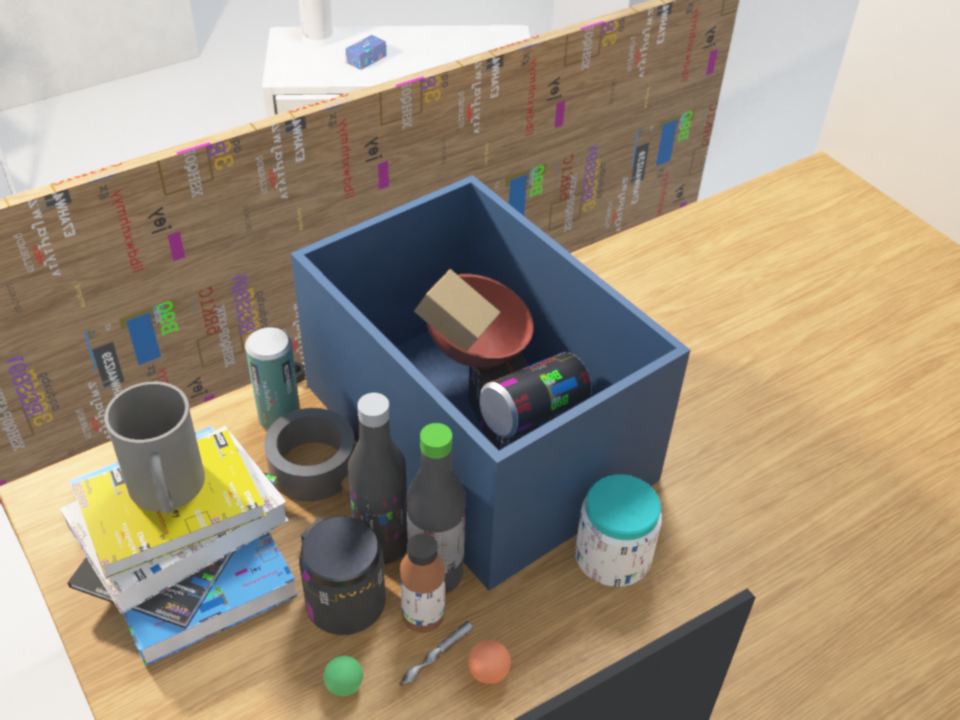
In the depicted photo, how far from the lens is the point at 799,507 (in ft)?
4.199

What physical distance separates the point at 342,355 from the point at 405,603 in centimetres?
29.4

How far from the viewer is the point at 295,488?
49.19 inches

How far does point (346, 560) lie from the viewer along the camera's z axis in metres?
1.087

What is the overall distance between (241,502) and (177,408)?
4.67 inches

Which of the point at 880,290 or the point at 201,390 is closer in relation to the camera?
the point at 880,290

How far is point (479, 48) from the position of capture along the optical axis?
2142mm

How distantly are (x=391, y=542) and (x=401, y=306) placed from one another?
0.346 meters

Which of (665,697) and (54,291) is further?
(54,291)

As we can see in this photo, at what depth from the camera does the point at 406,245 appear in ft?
4.390

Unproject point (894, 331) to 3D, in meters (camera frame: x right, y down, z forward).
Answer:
(0.571, -0.039, 1.498)

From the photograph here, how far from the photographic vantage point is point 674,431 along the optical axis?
53.46 inches

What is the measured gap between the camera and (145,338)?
1.597 meters

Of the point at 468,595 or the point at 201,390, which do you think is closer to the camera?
the point at 468,595

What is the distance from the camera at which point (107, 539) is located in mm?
1104

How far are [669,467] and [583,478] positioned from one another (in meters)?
0.190

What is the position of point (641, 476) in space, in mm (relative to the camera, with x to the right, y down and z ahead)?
(187, 135, 1261)

